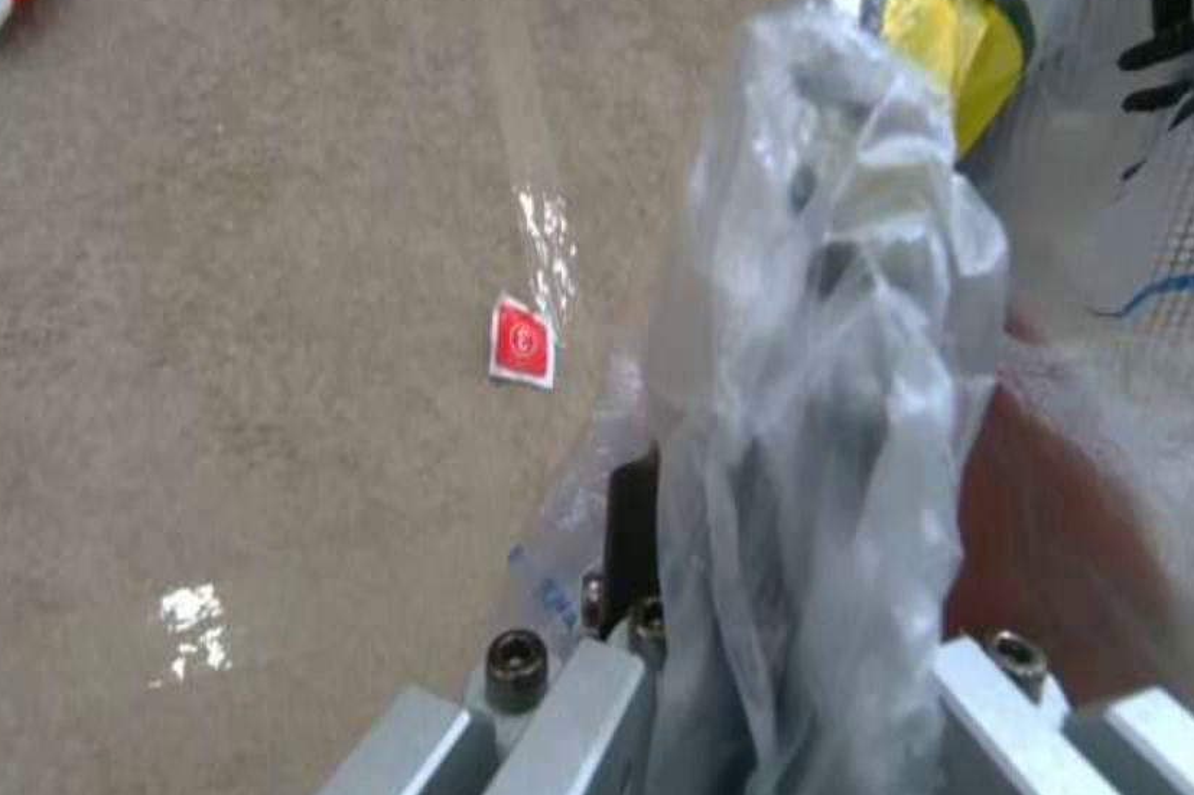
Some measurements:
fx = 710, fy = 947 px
What's the red square wrapper at (520, 334)'s width (centimetres)? No need to be exact. Leave out the unit.
5
